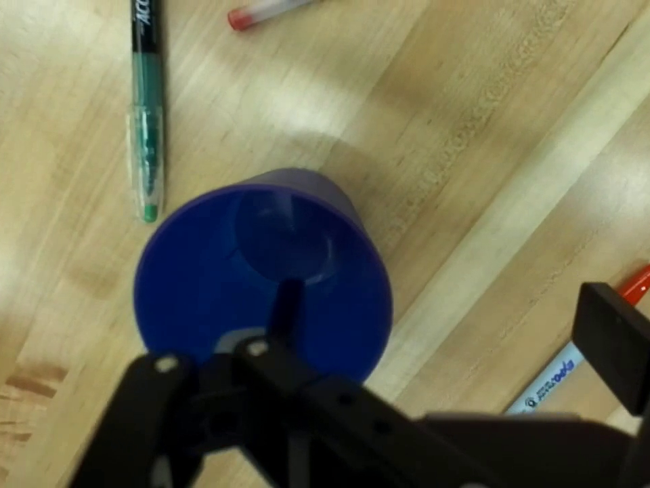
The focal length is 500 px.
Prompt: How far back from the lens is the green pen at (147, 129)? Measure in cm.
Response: 23.4 cm

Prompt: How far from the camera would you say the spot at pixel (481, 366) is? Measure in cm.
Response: 26.8 cm

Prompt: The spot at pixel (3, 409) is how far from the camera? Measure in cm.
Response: 29.9 cm

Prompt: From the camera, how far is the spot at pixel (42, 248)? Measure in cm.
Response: 26.8 cm

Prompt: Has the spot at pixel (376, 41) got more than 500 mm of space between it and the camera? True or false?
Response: false

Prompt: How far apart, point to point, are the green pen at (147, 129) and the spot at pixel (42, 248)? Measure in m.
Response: 0.092 m

